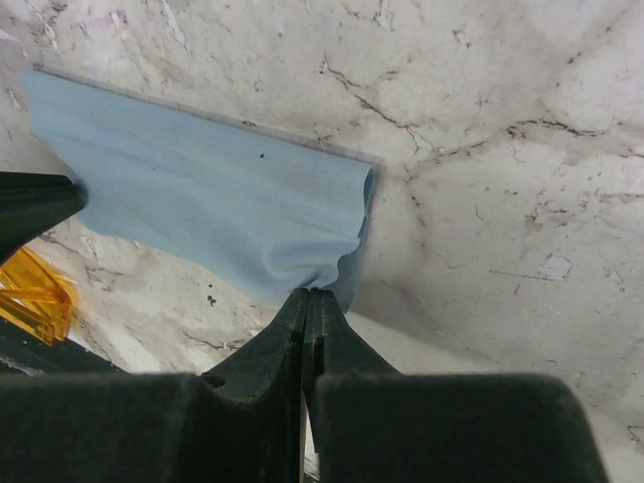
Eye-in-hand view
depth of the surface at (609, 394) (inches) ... 5
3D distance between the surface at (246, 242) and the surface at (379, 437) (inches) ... 5
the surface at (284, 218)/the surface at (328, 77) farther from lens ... surface at (284, 218)
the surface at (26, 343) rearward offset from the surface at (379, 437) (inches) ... 11
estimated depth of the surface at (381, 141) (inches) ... 5
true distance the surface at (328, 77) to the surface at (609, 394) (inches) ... 5
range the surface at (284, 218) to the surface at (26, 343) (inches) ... 10
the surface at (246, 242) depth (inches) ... 6
